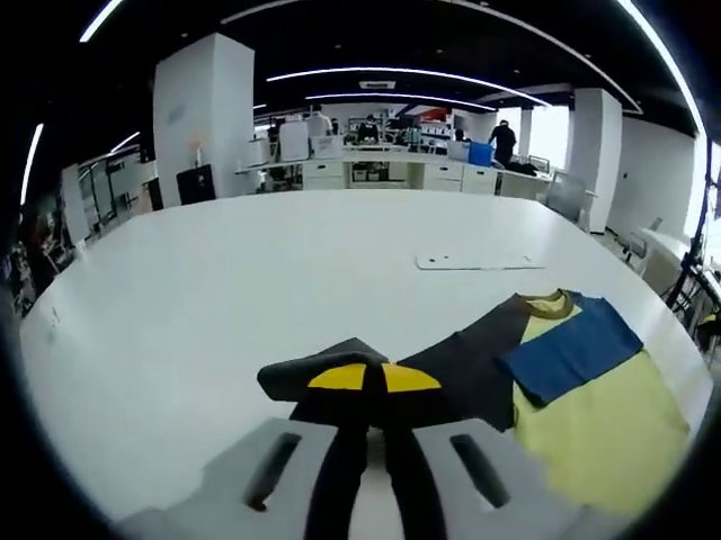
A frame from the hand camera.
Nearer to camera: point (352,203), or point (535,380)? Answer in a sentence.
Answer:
Pretty sure it's point (535,380).
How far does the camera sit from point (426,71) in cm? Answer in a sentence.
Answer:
I'd estimate 364.1 centimeters.
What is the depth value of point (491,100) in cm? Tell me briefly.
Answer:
506.1 centimeters, roughly.
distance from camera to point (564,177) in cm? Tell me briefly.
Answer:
Approximately 200.2 centimeters.
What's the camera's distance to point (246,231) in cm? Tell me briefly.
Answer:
Estimated at 58.0 centimeters.
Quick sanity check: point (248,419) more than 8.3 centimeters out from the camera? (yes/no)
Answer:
yes
